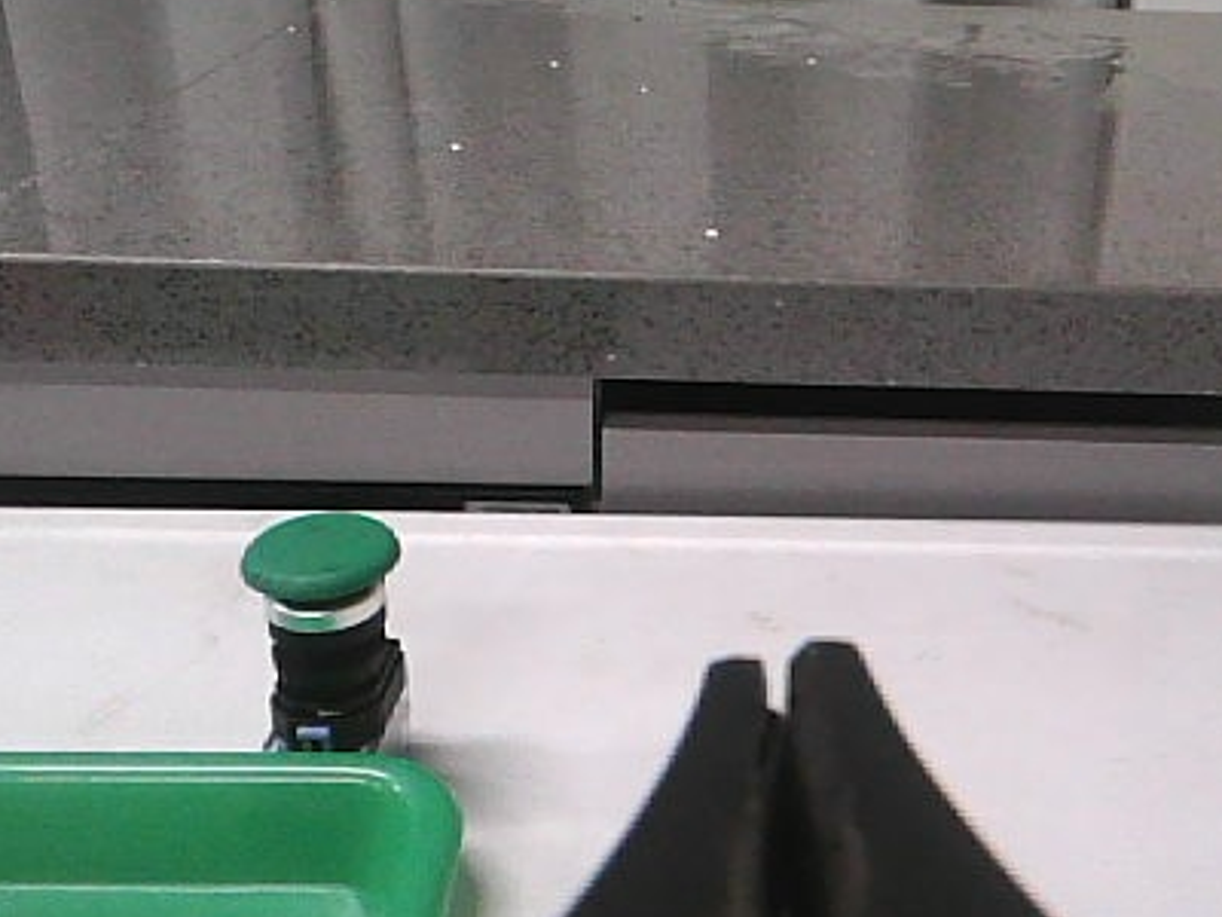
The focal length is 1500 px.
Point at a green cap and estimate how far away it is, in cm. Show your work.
Pixel: (319, 557)
Edge pixels: (242, 559), (398, 559)
Apparent size = 398 - 242 = 156 px
Real size: about 3.9 cm
Depth = focal length * real size / apparent size = 1500 * 3.9 / 156 = 37.5 cm
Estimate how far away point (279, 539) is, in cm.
39.1
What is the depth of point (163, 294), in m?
0.520
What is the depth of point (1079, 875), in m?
0.399
